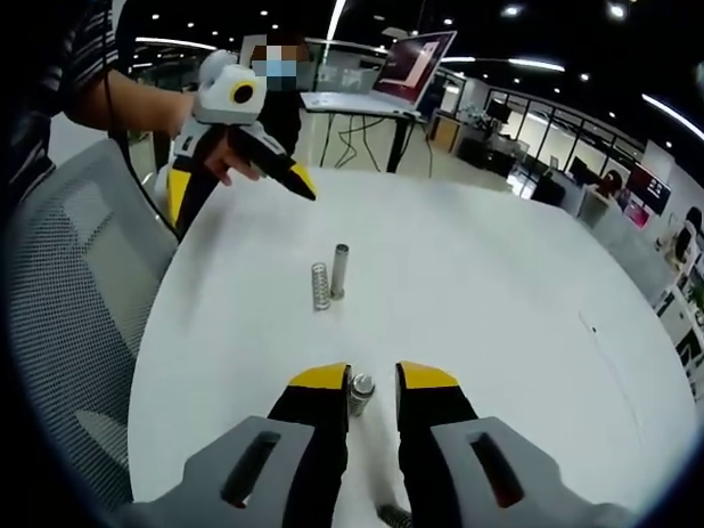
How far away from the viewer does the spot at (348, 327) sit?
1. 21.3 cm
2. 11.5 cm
1
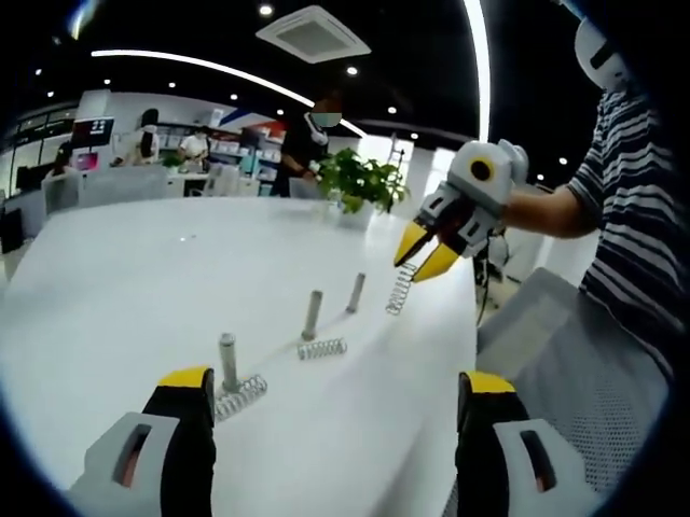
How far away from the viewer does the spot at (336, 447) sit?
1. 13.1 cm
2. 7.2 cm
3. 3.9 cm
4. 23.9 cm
1
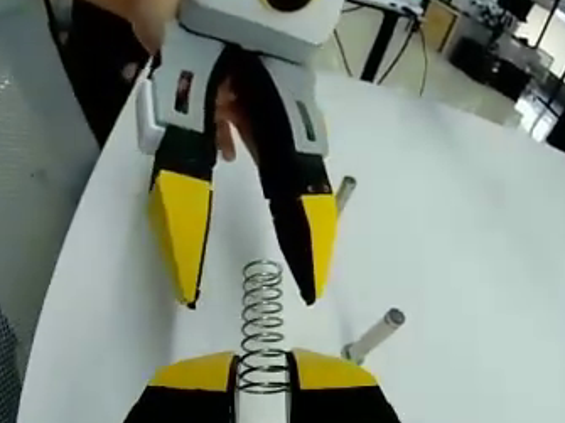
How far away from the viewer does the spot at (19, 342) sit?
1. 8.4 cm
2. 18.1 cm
2
